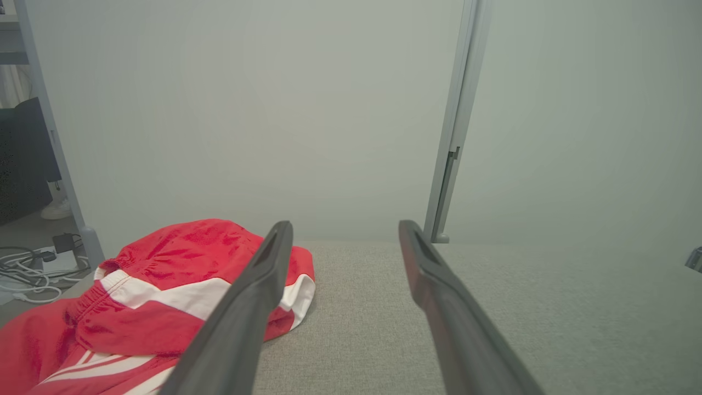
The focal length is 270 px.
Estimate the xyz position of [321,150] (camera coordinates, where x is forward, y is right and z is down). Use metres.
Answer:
(0.693, -0.073, -0.107)

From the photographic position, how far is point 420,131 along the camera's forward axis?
69.5cm

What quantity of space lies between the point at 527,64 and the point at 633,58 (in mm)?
296

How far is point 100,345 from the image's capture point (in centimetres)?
19.7

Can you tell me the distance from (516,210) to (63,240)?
5.433ft

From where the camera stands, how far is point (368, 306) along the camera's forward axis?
0.318 m

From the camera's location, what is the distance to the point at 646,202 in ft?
2.648

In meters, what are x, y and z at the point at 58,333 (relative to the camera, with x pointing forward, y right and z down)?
(0.202, -0.234, 0.113)

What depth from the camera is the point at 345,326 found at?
11.27 inches

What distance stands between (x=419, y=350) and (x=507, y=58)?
0.697 metres

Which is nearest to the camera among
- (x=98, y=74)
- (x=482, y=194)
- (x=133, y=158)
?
(x=98, y=74)

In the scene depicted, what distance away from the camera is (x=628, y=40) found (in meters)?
0.639

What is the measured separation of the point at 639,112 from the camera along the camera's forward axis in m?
0.705

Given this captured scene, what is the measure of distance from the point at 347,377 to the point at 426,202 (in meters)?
0.592

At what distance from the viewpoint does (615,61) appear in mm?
657

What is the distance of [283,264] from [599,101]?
95.4cm

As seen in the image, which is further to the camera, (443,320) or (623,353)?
(623,353)

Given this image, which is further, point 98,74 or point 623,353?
point 98,74

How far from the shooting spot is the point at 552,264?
0.441 metres

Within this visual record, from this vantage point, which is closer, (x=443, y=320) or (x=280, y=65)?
(x=443, y=320)

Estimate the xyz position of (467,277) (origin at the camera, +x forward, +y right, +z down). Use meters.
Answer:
(0.387, 0.168, 0.121)

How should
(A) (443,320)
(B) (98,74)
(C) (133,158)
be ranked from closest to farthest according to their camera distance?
(A) (443,320), (B) (98,74), (C) (133,158)

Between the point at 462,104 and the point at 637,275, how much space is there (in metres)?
0.487
